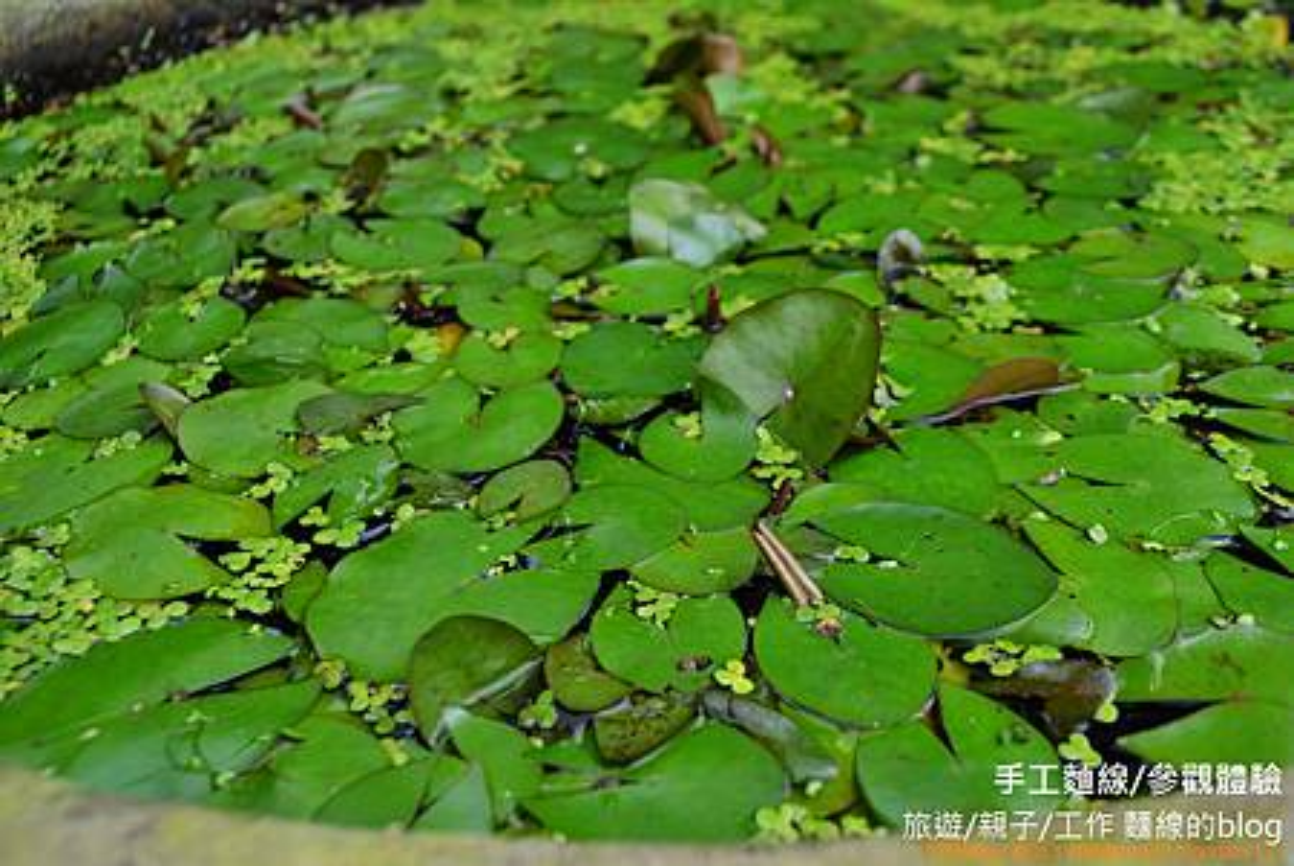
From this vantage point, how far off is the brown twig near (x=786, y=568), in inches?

32.3

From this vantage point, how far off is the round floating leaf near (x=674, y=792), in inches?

28.4

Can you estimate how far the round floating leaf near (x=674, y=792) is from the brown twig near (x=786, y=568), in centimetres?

13.0

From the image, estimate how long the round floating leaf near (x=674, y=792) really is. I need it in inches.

3.4

